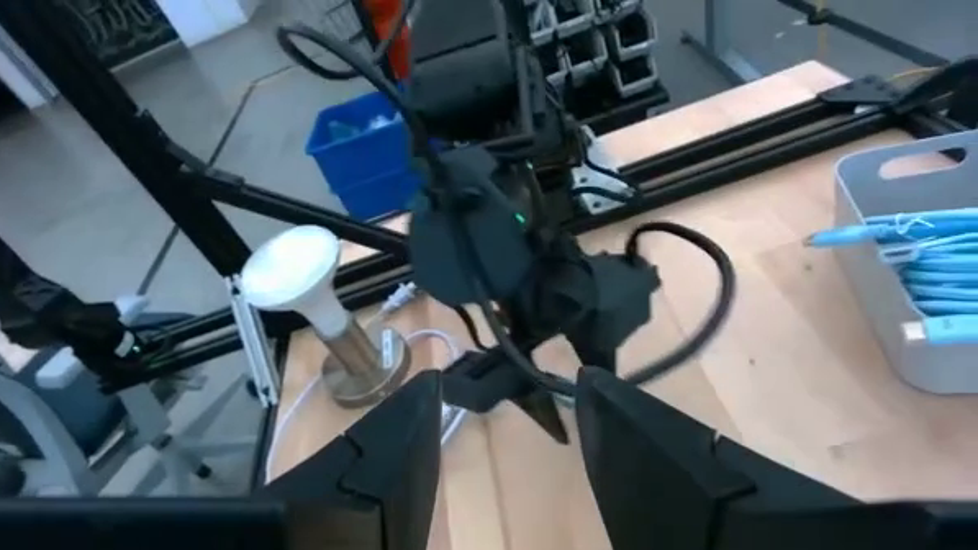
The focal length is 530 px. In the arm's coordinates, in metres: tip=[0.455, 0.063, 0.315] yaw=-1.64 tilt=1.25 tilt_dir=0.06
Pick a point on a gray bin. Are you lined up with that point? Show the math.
Gray bin: at (936, 367)
Where the gripper would land if lowered vertically: below the image
Offset right in the image ~ 0.219 m
Offset up in the image ~ 0.161 m
Image right, in the arm's axes = (cos(yaw), sin(yaw)) = (cos(-1.64), sin(-1.64)) = (-0.069, -0.998)
Image up, in the arm's axes = (-sin(yaw), cos(yaw)) = (0.998, -0.069)
Move = offset right * image right + offset up * image up = 0.219 * (-0.069, -0.998) + 0.161 * (0.998, -0.069) = (0.146, -0.230) m
Target = tip + move = (0.455, 0.063) + (0.146, -0.230) = (0.601, -0.167) m
Length of the move = sqrt(0.146**2 + (-0.230)**2) = 0.272 m
Lined up (within 0.02 m)? 0.272 >= 0.02, so no
